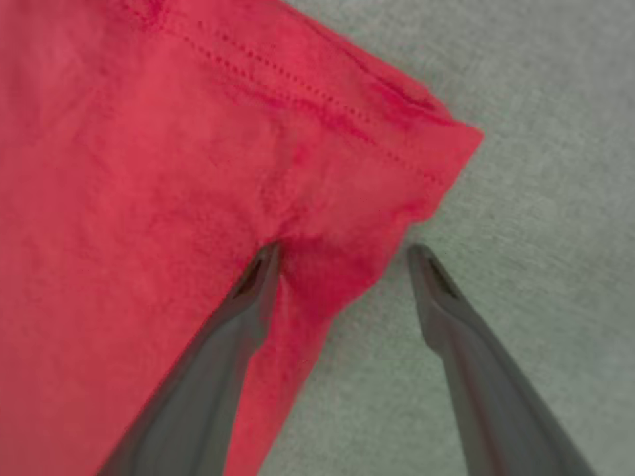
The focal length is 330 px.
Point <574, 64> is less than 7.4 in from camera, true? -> yep
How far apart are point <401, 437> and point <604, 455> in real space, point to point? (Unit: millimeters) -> I get 119 mm.
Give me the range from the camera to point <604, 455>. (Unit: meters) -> Looks like 0.154 m.
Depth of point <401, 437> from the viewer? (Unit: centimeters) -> Around 13.8 cm.
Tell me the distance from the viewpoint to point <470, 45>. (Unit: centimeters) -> I'd estimate 10.3 cm.
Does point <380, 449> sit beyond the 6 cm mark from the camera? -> yep
